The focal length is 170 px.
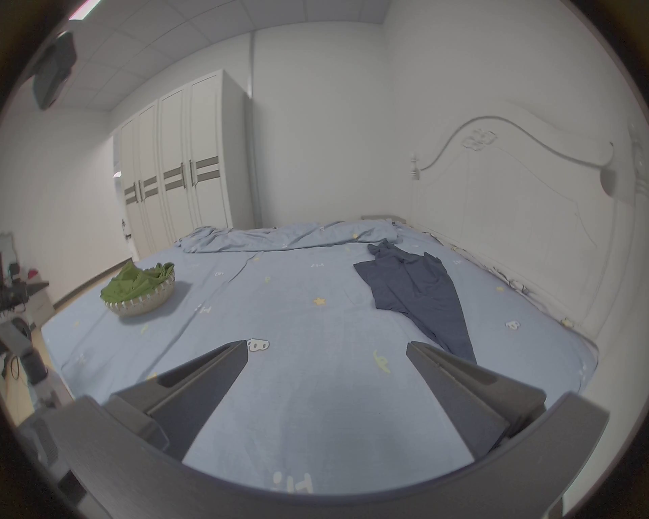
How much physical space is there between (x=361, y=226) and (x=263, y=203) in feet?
4.30

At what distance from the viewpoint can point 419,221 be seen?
1184mm

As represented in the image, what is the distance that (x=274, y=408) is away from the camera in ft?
0.67

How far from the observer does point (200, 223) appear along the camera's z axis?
1424 mm

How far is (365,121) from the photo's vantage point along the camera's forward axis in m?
1.51

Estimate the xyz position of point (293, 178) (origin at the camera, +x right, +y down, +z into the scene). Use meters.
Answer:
(-0.319, -0.869, 1.747)

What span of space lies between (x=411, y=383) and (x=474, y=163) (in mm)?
913

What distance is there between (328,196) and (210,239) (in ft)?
4.07

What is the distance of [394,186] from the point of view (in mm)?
1711

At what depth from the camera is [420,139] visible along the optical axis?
1015mm

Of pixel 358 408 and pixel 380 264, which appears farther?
pixel 380 264

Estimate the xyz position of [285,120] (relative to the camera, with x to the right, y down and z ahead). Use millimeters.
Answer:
(-406, -1465, 1510)

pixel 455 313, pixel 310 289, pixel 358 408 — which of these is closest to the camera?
pixel 358 408

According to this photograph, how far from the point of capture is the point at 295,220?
6.301 ft

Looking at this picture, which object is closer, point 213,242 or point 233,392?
point 233,392

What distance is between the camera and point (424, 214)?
111.0 centimetres

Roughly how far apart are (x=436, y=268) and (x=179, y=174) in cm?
204.9

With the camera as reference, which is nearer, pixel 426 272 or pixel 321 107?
pixel 426 272

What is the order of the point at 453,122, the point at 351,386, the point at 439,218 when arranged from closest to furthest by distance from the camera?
the point at 351,386 → the point at 453,122 → the point at 439,218

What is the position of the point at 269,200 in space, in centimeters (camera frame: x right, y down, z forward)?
(-60.0, -66.3, 184.0)

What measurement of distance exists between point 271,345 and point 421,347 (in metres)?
0.32

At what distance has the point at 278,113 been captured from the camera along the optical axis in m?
1.48

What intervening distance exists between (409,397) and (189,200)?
6.398ft
